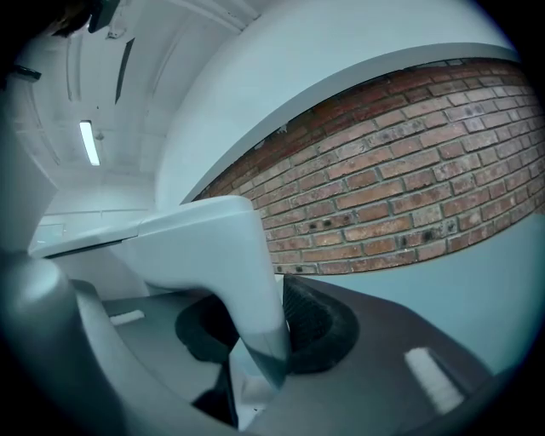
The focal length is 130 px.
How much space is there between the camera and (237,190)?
2.543 ft

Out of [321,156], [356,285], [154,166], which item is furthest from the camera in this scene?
[154,166]

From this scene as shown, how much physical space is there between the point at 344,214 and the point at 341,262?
184mm

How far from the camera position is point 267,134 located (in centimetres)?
55.0

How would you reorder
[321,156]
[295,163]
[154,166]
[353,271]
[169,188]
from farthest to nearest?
[154,166] > [169,188] > [295,163] > [321,156] > [353,271]

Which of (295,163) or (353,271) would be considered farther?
(295,163)

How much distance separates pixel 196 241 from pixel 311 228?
49.0 cm

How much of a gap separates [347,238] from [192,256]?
48.5cm

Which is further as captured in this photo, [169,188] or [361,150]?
[169,188]

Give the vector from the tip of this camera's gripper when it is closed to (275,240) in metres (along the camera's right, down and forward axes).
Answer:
(0.027, 0.073, 0.512)

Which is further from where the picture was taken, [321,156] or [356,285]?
[321,156]

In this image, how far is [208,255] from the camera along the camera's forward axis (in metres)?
0.064

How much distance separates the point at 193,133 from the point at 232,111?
57.9 centimetres

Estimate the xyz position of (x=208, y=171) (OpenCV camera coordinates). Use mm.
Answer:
(-397, -271, 740)

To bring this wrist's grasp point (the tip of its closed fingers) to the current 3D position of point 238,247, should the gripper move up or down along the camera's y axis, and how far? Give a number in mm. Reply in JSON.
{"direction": "up", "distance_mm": 35}

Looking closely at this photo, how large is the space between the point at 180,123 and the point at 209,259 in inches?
75.51

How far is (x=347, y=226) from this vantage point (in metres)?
0.423

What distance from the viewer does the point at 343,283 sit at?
0.372 meters

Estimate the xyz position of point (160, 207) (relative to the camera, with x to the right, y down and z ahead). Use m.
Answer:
(-2.102, -0.138, 2.001)

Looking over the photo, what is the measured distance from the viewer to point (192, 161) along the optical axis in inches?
35.57

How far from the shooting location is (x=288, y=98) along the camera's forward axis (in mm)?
374

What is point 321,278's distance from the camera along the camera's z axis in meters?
0.466

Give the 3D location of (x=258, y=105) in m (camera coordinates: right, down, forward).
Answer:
(-0.056, -0.476, 0.460)

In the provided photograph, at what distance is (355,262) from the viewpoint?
405 mm

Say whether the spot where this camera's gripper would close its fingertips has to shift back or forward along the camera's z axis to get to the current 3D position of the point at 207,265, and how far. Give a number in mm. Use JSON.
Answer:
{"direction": "back", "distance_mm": 43}

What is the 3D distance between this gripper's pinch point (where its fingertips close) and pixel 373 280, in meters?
0.421

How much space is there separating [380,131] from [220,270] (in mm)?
573
